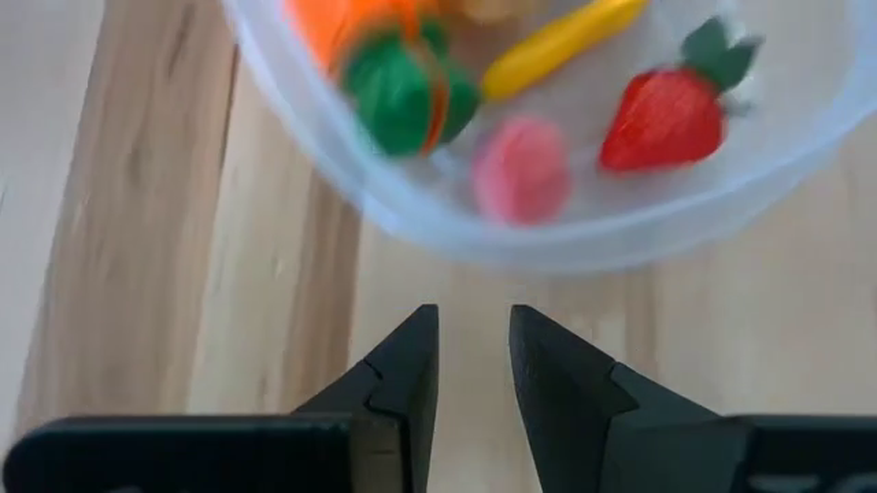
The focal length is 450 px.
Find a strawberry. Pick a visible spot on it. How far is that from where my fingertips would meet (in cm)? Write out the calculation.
Where the fingertips would meet: pixel (483, 328), depth ≈ 11.0 cm
Strawberry: pixel (668, 125), depth ≈ 12.6 cm
Forward = object depth - fingertip depth = 12.6 - 11.0 = 1.6 cm
Right of the fingertips ≈ 5.5 cm
Down from the fingertips ≈ -5.5 cm
Straight-line distance = sqrt(forward^2 + right^2 + down^2) = sqrt(1.6^2 + 5.5^2 + (-5.5)^2) = 7.9 cm
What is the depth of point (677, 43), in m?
0.16
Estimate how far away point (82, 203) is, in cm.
13.2
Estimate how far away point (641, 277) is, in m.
0.15
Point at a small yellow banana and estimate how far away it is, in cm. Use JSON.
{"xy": [552, 43], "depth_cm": 14.4}
